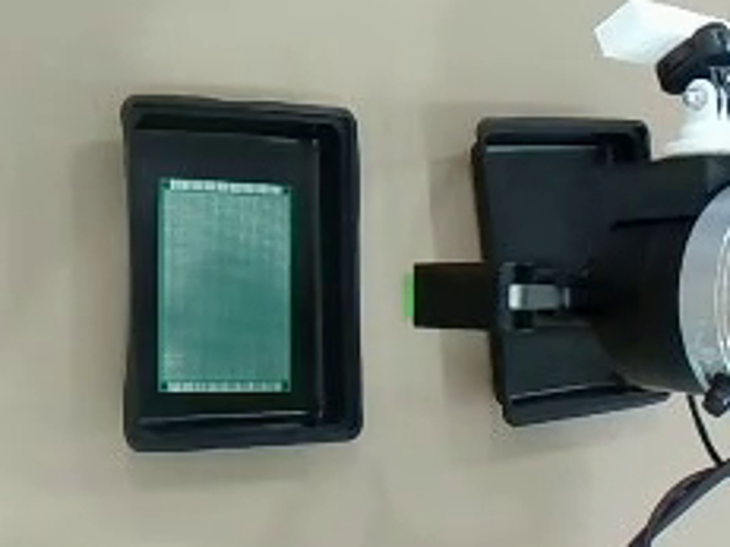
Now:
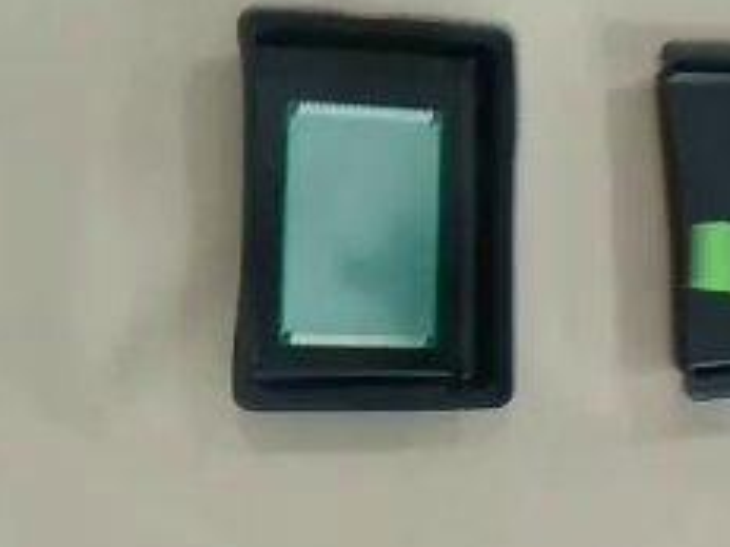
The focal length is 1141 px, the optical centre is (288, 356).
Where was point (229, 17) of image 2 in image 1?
[108, 105]
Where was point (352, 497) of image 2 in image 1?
[223, 526]
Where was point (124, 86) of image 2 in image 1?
[16, 167]
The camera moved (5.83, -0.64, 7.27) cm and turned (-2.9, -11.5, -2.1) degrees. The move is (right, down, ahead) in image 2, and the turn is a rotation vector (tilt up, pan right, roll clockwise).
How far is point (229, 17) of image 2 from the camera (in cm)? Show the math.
Same point in image 1: (108, 105)
Lens distortion: too large to triangulate
Estimated depth ≈ 54.2 cm
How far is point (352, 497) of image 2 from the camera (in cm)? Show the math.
Same point in image 1: (223, 526)
Lens distortion: small
Corrected for the turn = (223, 526) rotated by (2.9, 11.5, 2.1) degrees = (448, 470)
Shift in x = 448 − 352 = 96 px
Pixels from centre = 448 − 288 = 160 px
Depth = (focal length × move right − pixels from centre × move ahead) ÷ shift = (1141 × 5.83 − 160 × 7.27) ÷ 96 = (6652.03 − 1163.2) ÷ 96 = 5488.83 ÷ 96 = 57.2 cm
